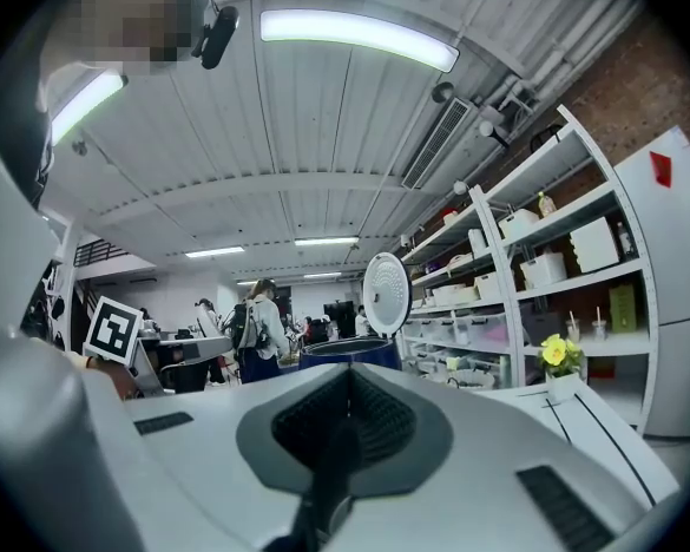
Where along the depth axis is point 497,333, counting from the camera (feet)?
3.7 ft or so.
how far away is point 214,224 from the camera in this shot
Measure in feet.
Estimated at 8.9 ft.
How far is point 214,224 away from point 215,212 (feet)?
I'd say 1.3 ft.
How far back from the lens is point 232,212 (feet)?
Maybe 8.4 ft.
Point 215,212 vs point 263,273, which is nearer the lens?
The nearer one is point 215,212.
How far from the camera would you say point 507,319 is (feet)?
Somewhere near 3.4 ft.
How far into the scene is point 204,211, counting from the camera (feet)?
Close to 7.7 ft.
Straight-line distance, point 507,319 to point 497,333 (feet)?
They're about 0.5 ft apart.
